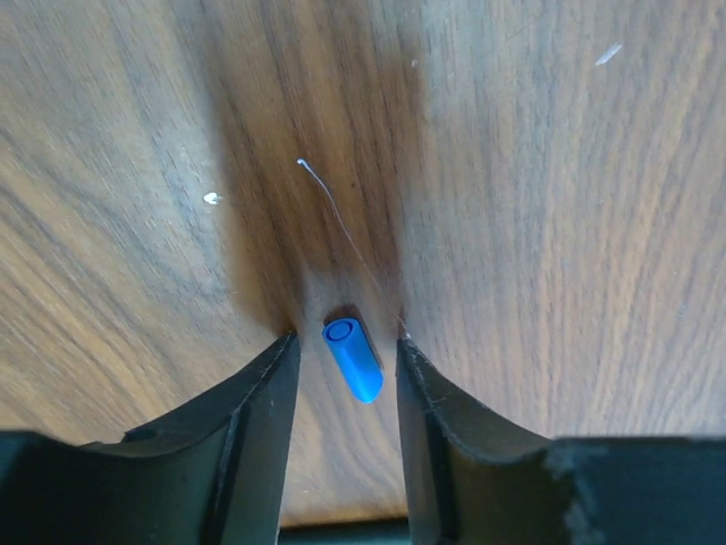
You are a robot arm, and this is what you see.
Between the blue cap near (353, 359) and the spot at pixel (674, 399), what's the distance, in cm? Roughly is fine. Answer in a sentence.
I'd say 15 cm.

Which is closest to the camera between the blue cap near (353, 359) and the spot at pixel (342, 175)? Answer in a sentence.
I'd say the spot at pixel (342, 175).

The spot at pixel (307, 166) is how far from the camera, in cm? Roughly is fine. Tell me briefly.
11 cm from the camera.

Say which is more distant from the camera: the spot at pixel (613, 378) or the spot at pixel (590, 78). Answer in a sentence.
My answer is the spot at pixel (613, 378).

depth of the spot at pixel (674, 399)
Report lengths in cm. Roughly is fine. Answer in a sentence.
It's roughly 19 cm from the lens.

